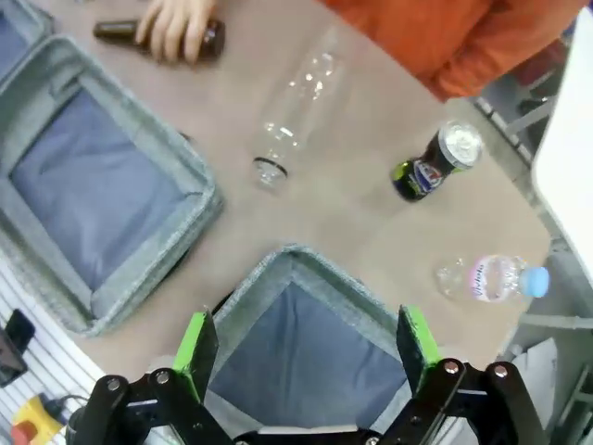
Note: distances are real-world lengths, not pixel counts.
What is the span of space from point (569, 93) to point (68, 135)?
103.2 centimetres

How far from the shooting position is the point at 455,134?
0.32 meters

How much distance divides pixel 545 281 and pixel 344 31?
45.0 cm

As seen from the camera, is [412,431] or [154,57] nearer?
[412,431]

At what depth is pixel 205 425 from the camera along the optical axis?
0.08 metres

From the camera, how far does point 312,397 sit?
0.38 meters

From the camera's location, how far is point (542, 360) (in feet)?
4.58

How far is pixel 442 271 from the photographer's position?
1.434 ft

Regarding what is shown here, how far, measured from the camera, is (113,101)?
35.3 centimetres

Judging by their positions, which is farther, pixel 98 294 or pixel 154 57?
pixel 154 57

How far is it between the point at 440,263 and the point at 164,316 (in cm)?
36.5

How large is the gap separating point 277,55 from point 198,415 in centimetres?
46.6

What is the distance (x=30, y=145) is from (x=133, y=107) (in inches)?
7.61

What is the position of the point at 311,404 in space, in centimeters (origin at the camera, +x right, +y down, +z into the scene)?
(1.8, 21.3, 37.4)

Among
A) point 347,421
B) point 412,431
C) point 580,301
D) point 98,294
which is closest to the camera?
point 412,431

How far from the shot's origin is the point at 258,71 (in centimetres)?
42.8

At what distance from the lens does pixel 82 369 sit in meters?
0.46

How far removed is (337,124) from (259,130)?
0.10 m

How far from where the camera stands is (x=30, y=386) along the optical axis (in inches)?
16.63

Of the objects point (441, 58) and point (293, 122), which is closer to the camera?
point (293, 122)

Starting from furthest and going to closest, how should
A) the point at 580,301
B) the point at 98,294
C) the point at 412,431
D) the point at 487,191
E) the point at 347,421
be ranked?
1. the point at 580,301
2. the point at 487,191
3. the point at 347,421
4. the point at 98,294
5. the point at 412,431

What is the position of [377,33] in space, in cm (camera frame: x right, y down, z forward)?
(13.0, -31.7, 47.2)

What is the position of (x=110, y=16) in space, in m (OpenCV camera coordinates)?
(-0.295, -0.338, 0.398)
